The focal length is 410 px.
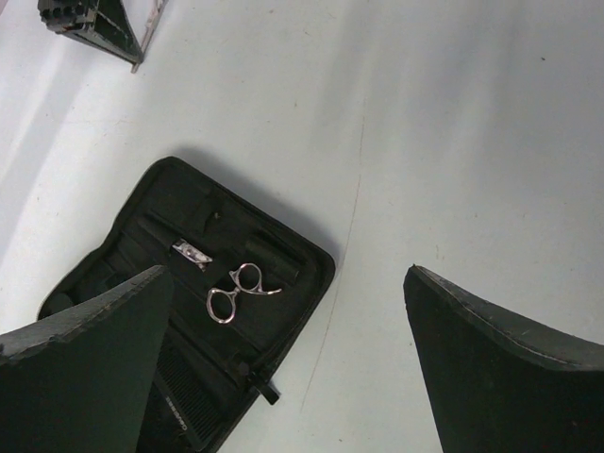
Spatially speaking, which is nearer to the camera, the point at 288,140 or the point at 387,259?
the point at 387,259

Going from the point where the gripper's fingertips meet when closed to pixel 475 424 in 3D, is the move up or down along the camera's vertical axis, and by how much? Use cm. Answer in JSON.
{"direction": "down", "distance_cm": 2.8}

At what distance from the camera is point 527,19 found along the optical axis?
0.327 m

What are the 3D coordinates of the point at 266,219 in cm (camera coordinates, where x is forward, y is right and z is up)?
(34.0, -3.0, 0.6)

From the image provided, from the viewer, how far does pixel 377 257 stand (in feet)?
1.018

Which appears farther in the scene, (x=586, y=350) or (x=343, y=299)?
(x=343, y=299)

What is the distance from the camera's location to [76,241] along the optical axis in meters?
0.428

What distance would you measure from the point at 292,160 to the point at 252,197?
48 mm

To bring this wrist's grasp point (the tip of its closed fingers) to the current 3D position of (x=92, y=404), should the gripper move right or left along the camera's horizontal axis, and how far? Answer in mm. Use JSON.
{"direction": "left", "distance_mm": 41}

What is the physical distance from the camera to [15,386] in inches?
2.48

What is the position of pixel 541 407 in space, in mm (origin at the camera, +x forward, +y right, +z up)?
(70, 41, -31)

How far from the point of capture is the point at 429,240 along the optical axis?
30.1 centimetres

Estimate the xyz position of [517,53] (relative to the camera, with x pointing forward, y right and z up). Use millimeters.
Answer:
(321, 169, 136)

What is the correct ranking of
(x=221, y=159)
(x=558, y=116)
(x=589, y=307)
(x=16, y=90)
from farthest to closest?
1. (x=16, y=90)
2. (x=221, y=159)
3. (x=558, y=116)
4. (x=589, y=307)

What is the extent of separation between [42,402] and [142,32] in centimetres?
52.9

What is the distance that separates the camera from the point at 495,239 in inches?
11.24

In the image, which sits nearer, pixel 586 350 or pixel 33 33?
pixel 586 350

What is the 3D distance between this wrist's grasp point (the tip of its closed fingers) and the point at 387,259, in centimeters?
17.2

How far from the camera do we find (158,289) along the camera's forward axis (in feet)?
0.431

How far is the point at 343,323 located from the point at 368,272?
4.2cm

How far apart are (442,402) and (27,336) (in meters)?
0.106

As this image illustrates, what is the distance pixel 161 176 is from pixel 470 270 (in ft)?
0.953

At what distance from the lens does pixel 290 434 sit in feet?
0.960

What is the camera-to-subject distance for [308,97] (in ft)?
1.242

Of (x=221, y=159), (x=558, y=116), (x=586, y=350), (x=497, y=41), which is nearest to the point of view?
(x=586, y=350)

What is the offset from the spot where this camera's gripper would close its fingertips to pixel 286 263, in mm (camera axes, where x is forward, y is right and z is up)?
(169, -7, -11)

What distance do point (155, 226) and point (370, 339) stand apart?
0.223 meters
